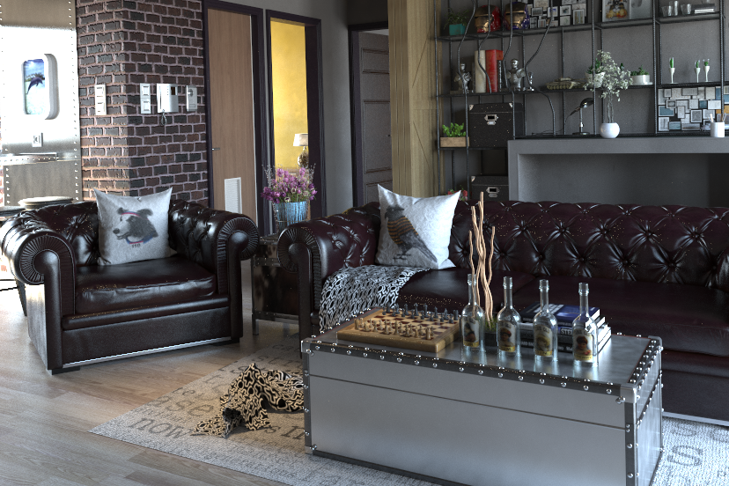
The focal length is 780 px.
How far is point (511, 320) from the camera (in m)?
2.842
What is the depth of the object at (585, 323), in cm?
274.0
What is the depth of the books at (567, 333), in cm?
302.4
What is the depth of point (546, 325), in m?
2.771
